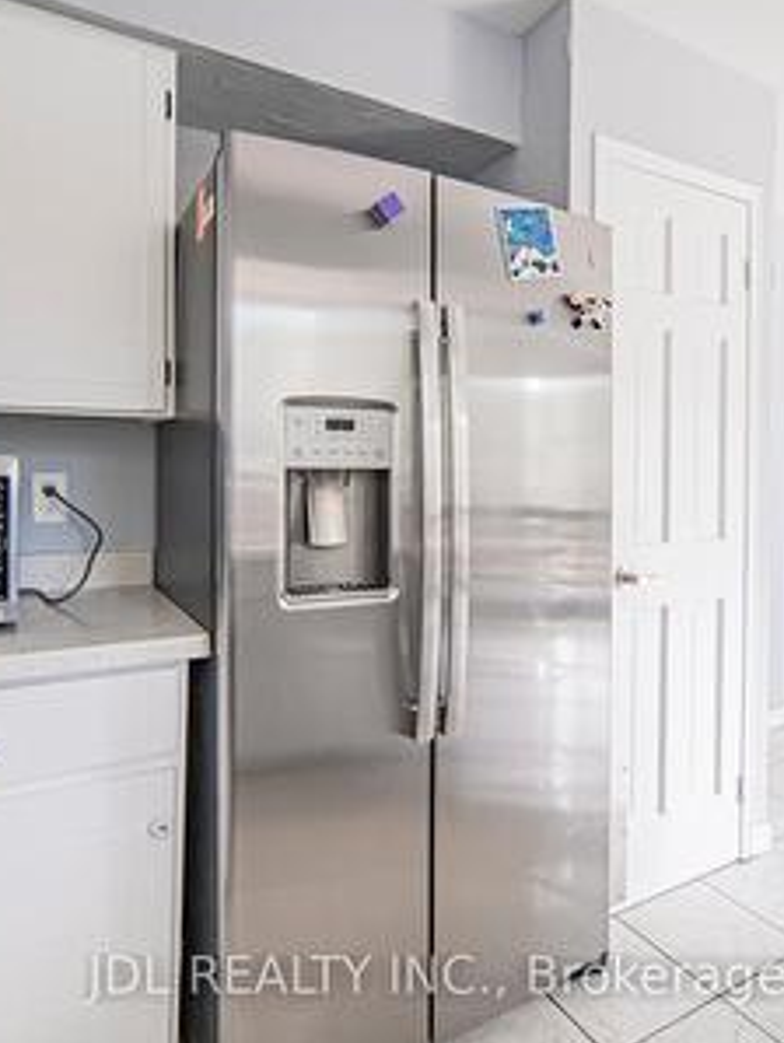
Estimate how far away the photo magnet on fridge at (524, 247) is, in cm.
164.0
